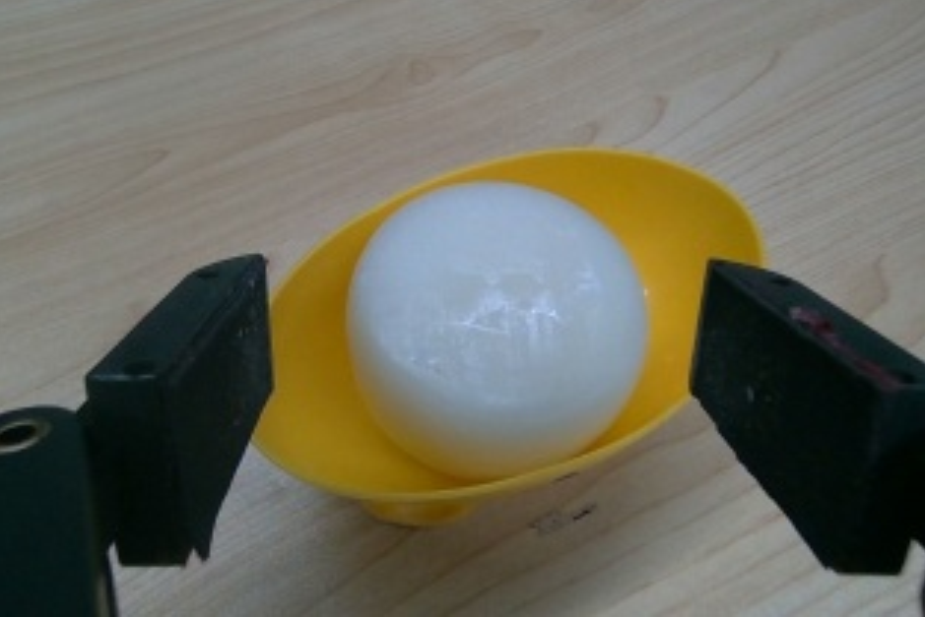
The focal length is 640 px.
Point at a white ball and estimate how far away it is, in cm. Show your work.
Pixel: (495, 314)
Endpoints: (350, 330), (645, 330)
Apparent size = 645 - 350 = 295 px
Real size ≈ 6.2 cm
Distance = focal length · real size / apparent size = 640 · 6.2 / 295 = 13.5 cm
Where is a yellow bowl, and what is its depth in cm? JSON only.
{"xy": [678, 219], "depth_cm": 16.8}
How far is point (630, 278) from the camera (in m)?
0.14
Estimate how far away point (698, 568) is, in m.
0.17
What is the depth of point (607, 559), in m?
0.17
